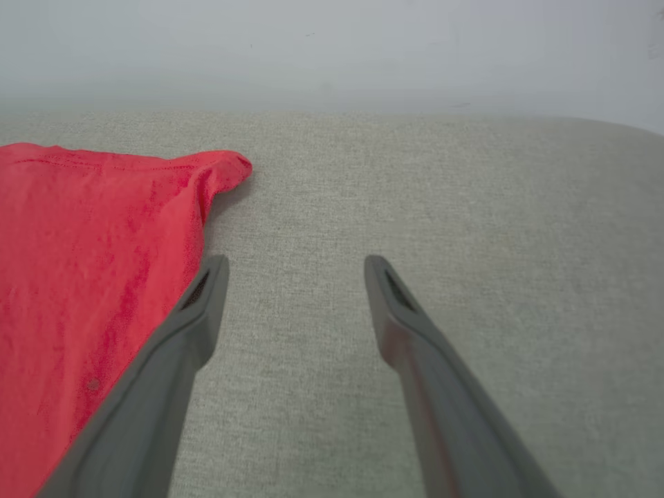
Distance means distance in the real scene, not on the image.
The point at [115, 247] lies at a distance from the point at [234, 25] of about 30.4 cm.
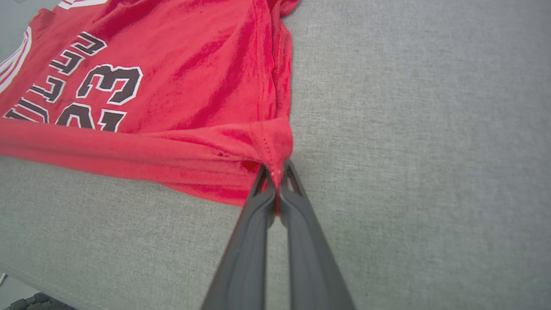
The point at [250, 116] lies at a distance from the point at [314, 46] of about 8.9 cm.
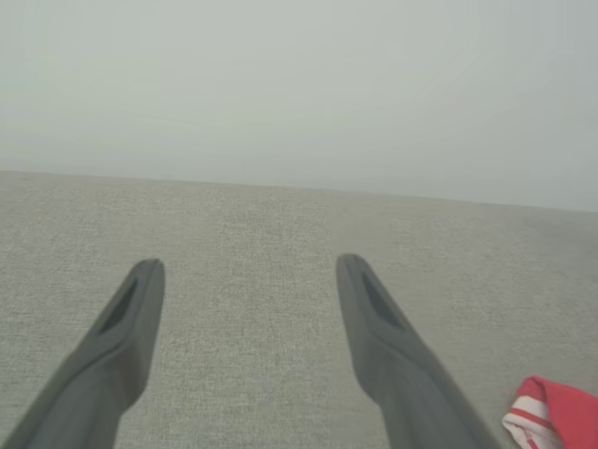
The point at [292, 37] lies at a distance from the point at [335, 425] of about 48.8 cm.
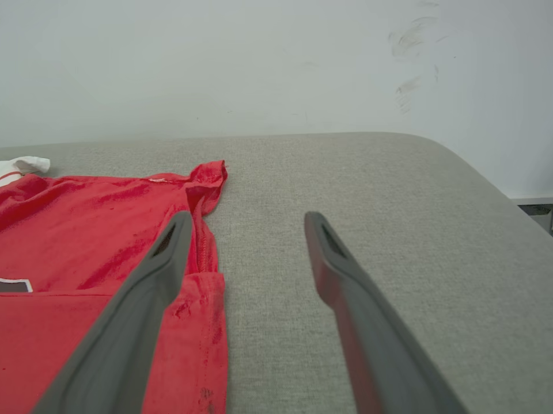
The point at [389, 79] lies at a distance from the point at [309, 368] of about 58.3 cm.
